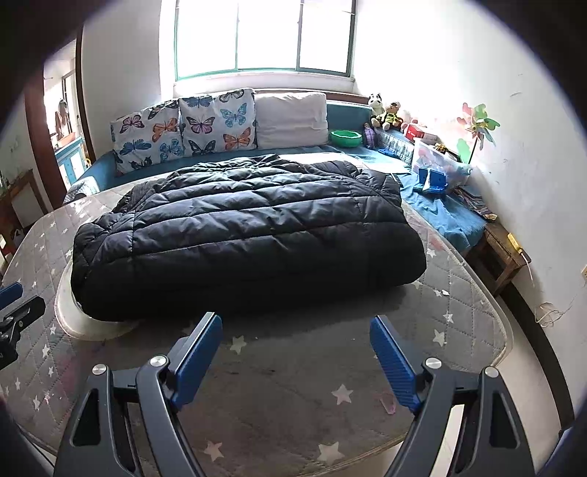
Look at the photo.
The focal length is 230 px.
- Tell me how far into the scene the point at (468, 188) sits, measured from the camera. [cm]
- It's about 103.4 cm away.
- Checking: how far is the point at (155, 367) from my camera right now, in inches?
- Maybe 2.5 in.
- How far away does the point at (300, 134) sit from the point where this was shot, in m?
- Close to 1.701 m.
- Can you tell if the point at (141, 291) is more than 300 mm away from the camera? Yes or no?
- no
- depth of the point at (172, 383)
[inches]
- It's roughly 2.4 in from the lens.
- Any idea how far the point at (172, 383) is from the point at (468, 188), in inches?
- It comes to 60.8 in.
